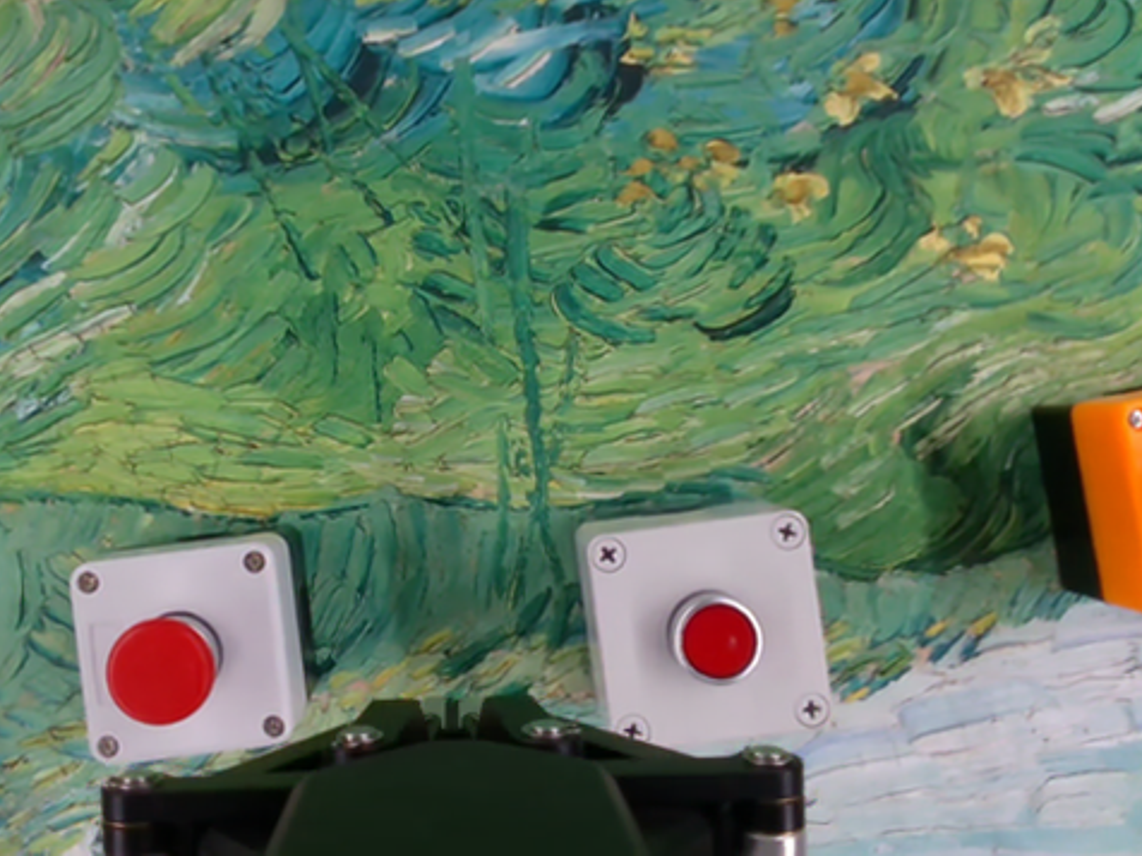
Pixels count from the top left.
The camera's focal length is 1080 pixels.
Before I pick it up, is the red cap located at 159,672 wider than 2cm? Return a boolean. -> True
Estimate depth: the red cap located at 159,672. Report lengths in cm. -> I'd estimate 35.0cm.
